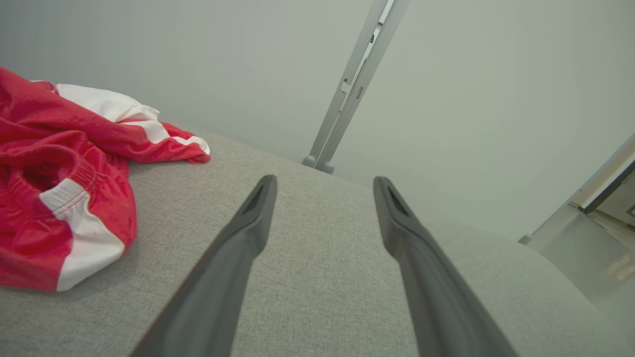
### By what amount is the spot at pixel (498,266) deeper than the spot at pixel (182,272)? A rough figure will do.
around 22cm

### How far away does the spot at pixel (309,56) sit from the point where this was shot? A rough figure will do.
around 66cm

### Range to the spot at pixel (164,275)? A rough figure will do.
around 20cm

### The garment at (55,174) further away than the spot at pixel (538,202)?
no

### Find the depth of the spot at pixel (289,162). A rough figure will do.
around 46cm

